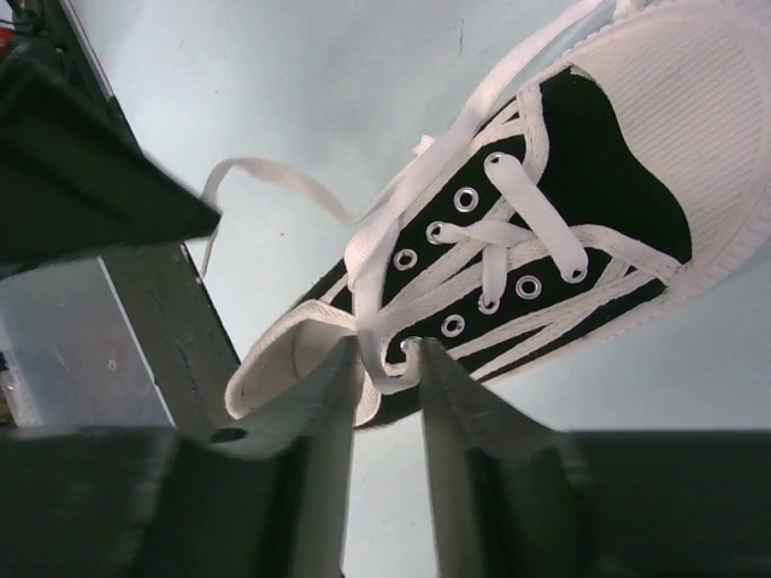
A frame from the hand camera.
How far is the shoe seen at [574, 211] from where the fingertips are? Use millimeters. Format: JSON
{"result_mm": 75}

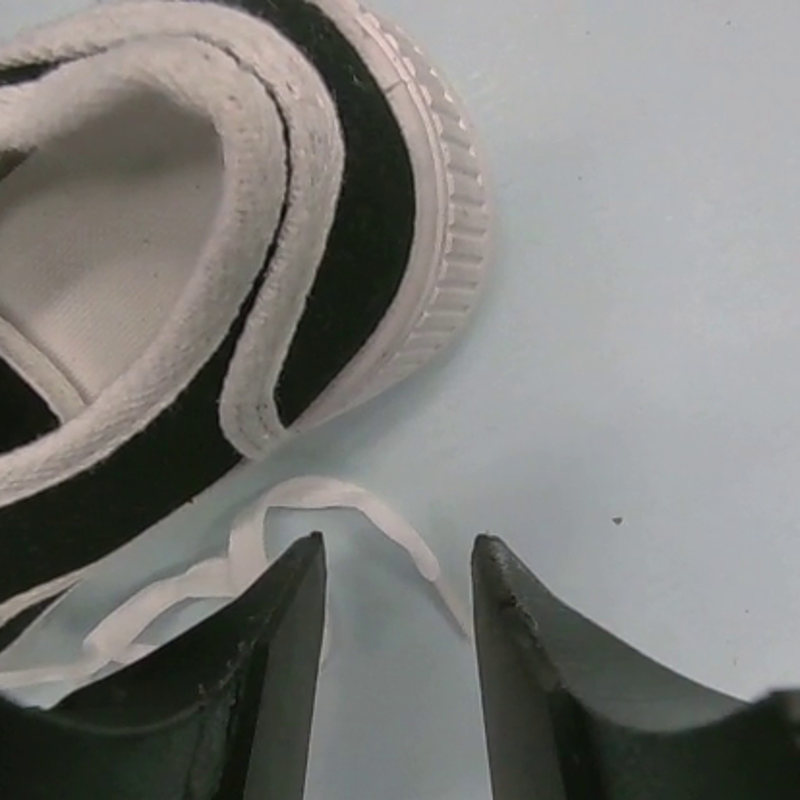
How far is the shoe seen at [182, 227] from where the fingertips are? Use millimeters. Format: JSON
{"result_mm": 73}

